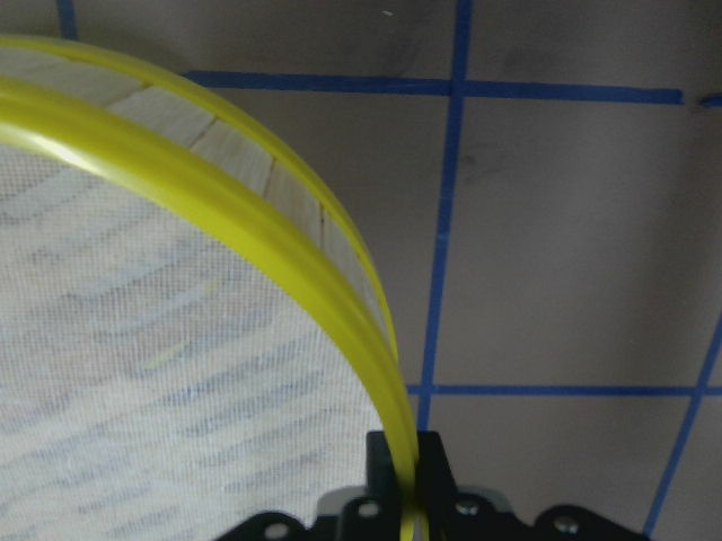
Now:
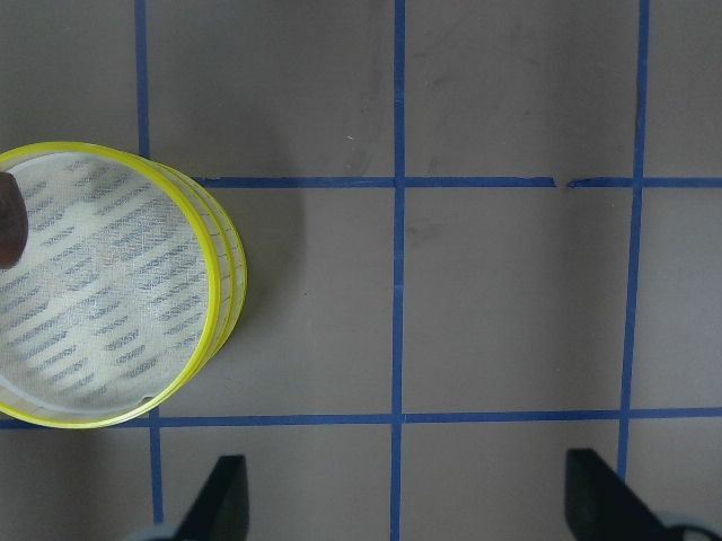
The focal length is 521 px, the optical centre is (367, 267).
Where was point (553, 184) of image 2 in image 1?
[679, 100]
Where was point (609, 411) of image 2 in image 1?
[682, 388]
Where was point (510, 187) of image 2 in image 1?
[617, 102]
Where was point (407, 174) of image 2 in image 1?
[470, 75]
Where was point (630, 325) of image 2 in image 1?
out of view
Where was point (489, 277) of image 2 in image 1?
[565, 227]
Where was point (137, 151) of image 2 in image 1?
[58, 27]
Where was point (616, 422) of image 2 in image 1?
[686, 398]
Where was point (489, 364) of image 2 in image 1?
[547, 333]
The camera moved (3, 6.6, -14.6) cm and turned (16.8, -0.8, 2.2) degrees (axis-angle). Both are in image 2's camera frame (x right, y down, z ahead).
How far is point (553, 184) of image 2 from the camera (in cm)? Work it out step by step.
Match in image 1: (679, 100)
Lens distortion: small
With the camera's turn undone = (679, 100) rotated by (-16.8, 0.8, -2.2) degrees = (669, 246)
Disparity in x = 669 - 553 = 116 px
Pixels from centre = 669 - 367 = 302 px
Depth = (focal length * move right - pixels from centre * move ahead) / disparity = (521 * 3 - 302 * (-14.6)) / 116 = (1563 - (-4409.2)) / 116 = 5972.2 / 116 = 51.5 cm
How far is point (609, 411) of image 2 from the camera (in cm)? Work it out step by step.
Match in image 1: (682, 388)
Lens distortion: small
With the camera's turn undone = (682, 388) rotated by (-16.8, 0.8, -2.2) degrees = (739, 554)
Disparity in y = 554 - 411 = 143 px
Pixels from centre = 554 - 267 = 287 px
Depth = (focal length * move down - pixels from centre * move ahead) / disparity = (521 * 6.6 - 287 * (-14.6)) / 143 = (3438.6 - (-4190.2)) / 143 = 7628.8 / 143 = 53.3 cm
